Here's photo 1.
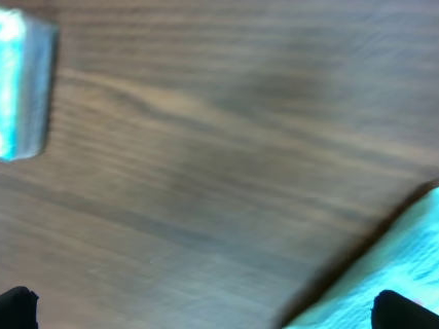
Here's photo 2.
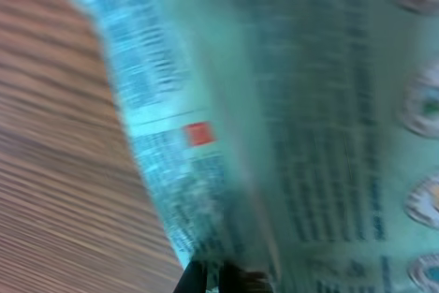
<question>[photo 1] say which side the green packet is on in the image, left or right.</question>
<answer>right</answer>
